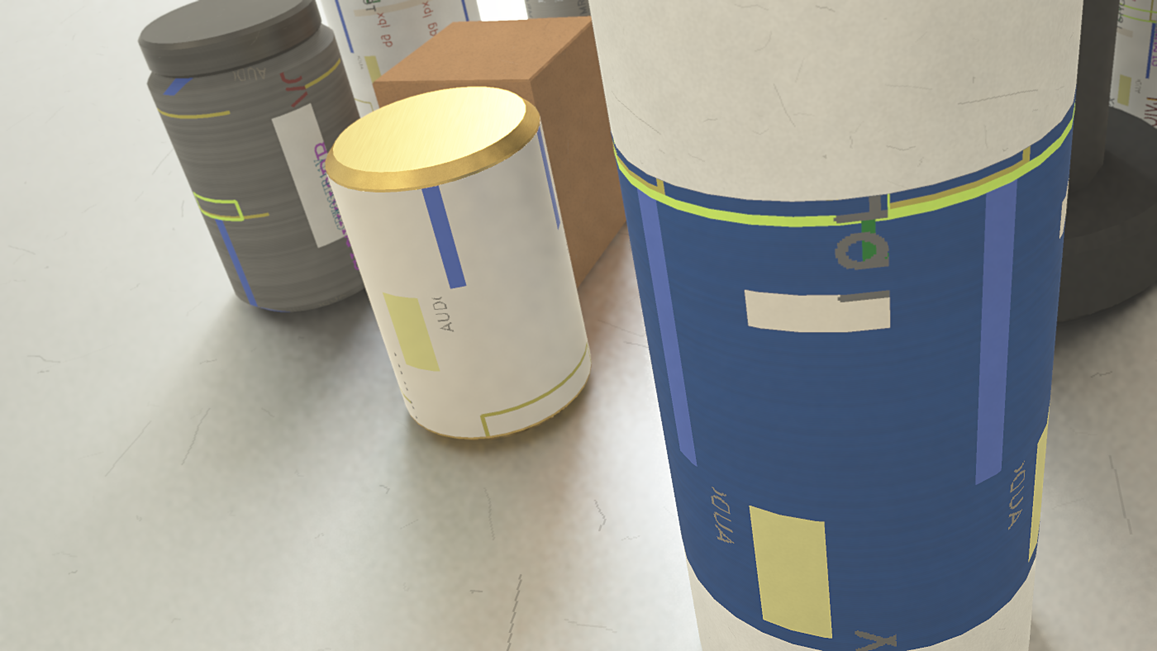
**Question:** Is the jar at (259,141) or the surface at (431,286) the nearer one?
**Answer:** the surface at (431,286)

**Question:** From the camera, how far is the can at (464,258)?
**Answer:** 34.3 cm

**Question:** Farther one, the surface at (269,54) or the surface at (42,576)?
**Answer:** the surface at (269,54)

